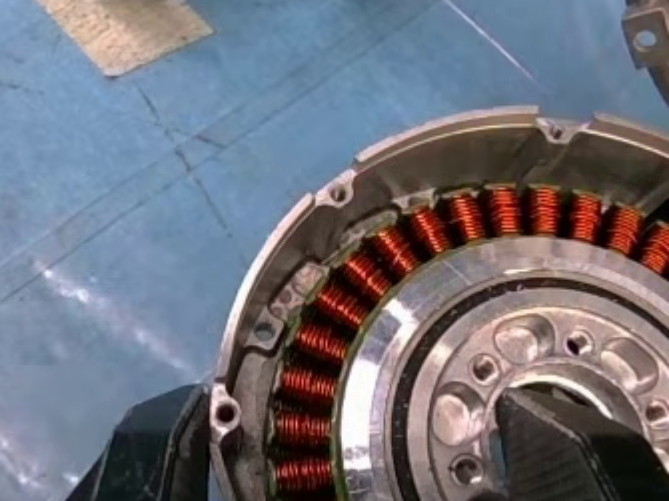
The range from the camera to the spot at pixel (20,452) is 12.1 cm.
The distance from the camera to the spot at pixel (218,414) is 10.9 cm.
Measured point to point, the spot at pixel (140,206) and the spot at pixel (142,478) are 8.0 cm apart.
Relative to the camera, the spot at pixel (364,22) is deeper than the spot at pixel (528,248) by 5.2 cm.
